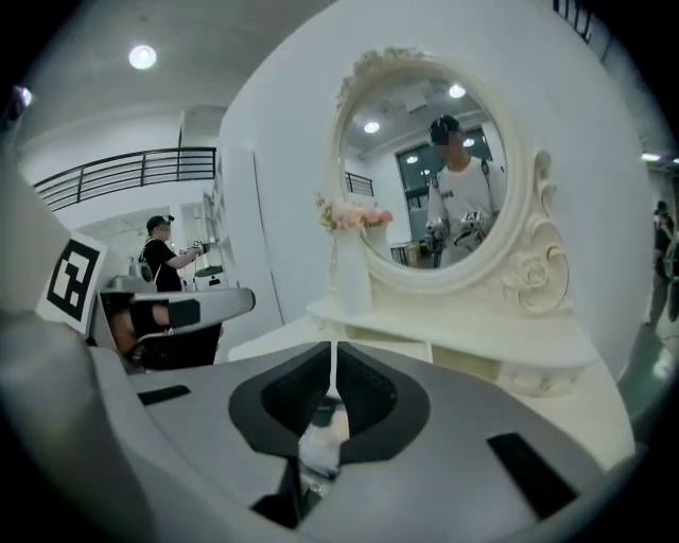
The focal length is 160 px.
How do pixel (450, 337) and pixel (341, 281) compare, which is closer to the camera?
pixel (450, 337)
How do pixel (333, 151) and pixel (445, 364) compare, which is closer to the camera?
pixel (445, 364)
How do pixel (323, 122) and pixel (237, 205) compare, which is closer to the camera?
pixel (323, 122)
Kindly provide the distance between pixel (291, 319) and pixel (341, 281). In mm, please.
about 797 mm
